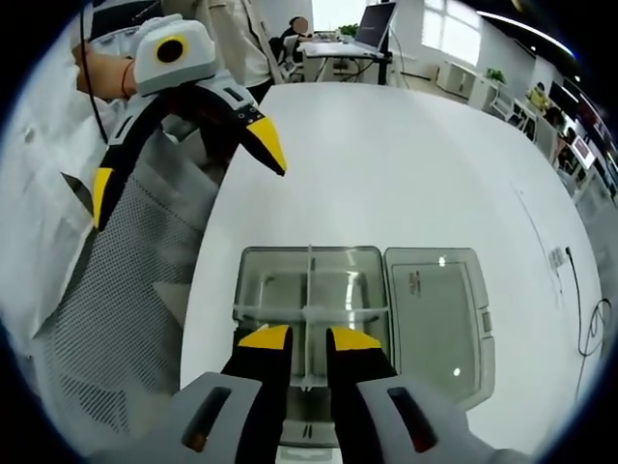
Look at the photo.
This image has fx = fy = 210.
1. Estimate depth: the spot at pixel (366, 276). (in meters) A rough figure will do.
The depth is 0.19 m.
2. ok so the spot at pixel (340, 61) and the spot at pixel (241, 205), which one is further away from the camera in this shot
The spot at pixel (340, 61), by depth.
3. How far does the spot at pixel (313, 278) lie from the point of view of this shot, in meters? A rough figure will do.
Looks like 0.20 m.
